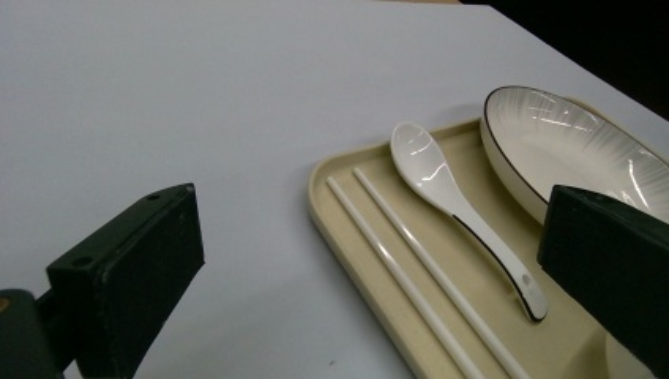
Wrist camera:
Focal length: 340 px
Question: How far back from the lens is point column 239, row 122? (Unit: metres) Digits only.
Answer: 0.212

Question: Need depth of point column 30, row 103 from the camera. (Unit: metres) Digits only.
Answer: 0.175

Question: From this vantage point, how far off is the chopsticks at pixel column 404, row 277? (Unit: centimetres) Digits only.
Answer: 16.5

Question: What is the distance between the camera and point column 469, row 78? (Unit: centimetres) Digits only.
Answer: 36.5

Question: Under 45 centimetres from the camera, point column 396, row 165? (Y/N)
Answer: Y

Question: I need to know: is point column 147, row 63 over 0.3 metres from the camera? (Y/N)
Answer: N

